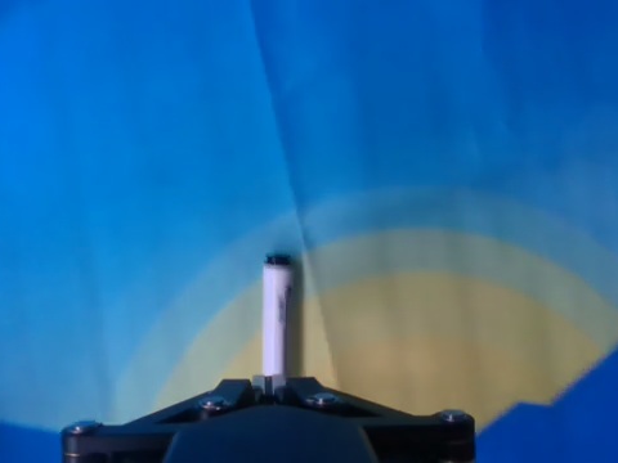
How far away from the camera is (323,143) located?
30.7 centimetres

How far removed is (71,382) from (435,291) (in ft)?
0.65

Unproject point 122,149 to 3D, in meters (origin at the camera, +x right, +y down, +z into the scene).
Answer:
(-0.097, -0.043, 0.298)

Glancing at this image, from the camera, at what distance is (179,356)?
306 mm

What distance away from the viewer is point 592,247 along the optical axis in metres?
0.32

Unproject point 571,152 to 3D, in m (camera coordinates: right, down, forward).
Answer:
(0.139, -0.042, 0.319)

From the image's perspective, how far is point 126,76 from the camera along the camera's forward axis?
29.6cm

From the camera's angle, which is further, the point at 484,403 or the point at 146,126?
the point at 484,403

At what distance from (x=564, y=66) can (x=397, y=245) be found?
12.9 centimetres

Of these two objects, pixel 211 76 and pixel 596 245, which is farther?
pixel 596 245

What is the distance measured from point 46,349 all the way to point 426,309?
0.662 feet

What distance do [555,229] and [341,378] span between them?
140 millimetres

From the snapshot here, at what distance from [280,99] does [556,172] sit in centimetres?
15.3

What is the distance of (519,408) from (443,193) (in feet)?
0.41

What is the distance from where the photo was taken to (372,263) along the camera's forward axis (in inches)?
12.30

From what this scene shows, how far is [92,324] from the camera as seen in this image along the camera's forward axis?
0.30m

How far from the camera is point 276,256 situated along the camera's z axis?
0.30 metres

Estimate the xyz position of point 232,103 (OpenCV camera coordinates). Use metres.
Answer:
(-0.040, -0.067, 0.301)

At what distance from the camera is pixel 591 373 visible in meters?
0.33

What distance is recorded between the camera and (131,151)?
29.8 cm
